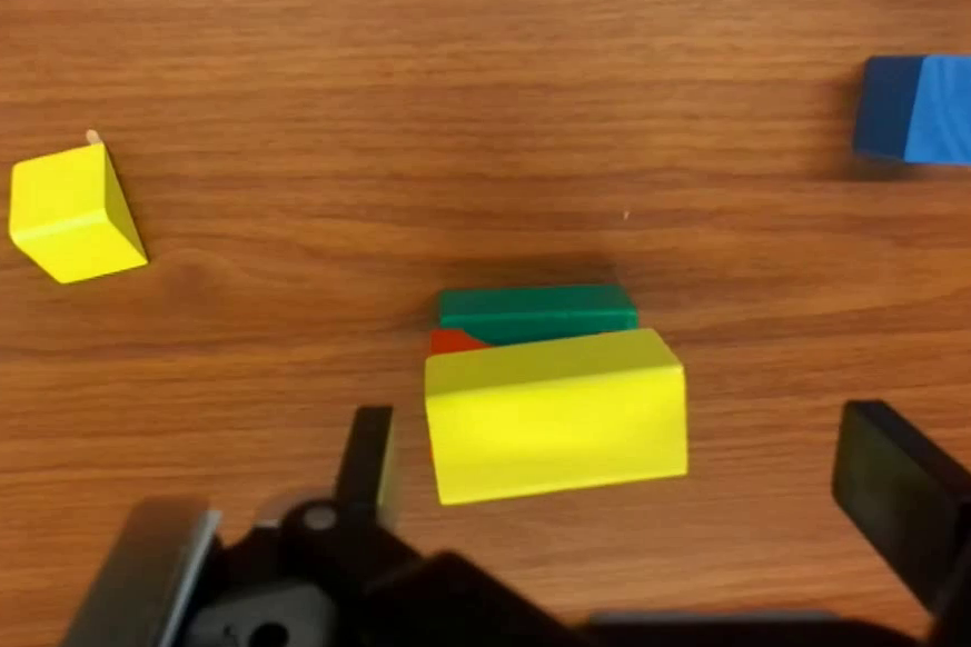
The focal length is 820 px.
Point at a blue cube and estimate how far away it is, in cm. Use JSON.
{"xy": [951, 111], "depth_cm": 22.7}
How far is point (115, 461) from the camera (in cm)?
28.6
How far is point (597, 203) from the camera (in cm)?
26.3
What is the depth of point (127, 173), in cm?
25.4
